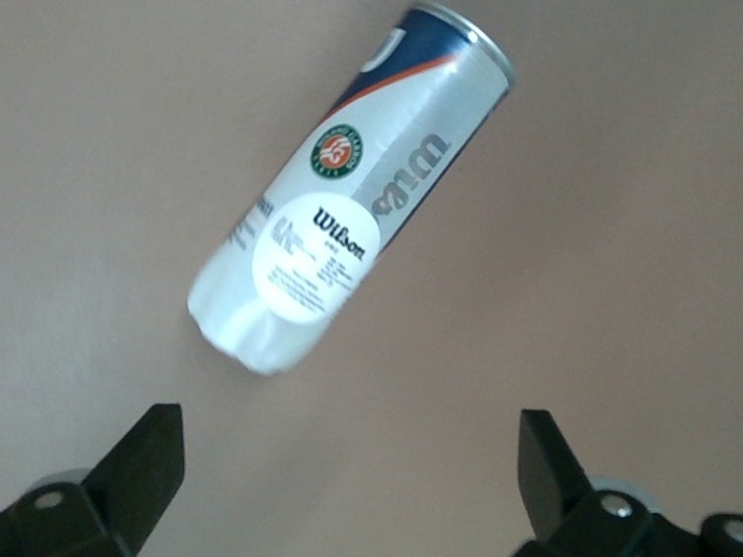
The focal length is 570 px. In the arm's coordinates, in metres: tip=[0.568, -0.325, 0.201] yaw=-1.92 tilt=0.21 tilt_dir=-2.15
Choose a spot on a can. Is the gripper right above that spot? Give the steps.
Can: pixel (270, 291)
Spot straight below the gripper: (314, 311)
Error right in the image ≈ -0.023 m
Error up in the image ≈ 0.013 m
Image right, in the arm's axes = (cos(yaw), sin(yaw)) = (cos(-1.92), sin(-1.92)) = (-0.342, -0.940)
Image up, in the arm's axes = (-sin(yaw), cos(yaw)) = (0.940, -0.342)
Move = error right × image right + error up × image up = -0.023 × (-0.342, -0.940) + 0.013 × (0.940, -0.342) = (0.020, 0.017) m
Target = tip + move = (0.568, -0.325) + (0.020, 0.017) = (0.588, -0.308) m
Distance to move = √(0.020² + 0.017²) = 0.026 m
Lined up (within 0.02 m)? 0.026 ≥ 0.02, so no
